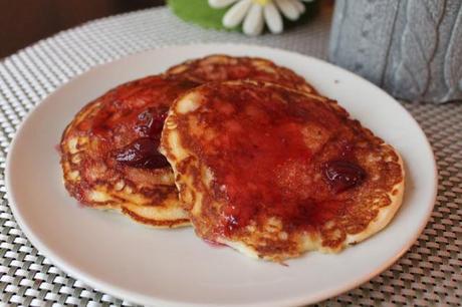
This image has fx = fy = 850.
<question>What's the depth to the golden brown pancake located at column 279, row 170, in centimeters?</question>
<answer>~39.5 centimeters</answer>
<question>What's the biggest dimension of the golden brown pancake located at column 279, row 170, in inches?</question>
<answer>~4.5 inches</answer>
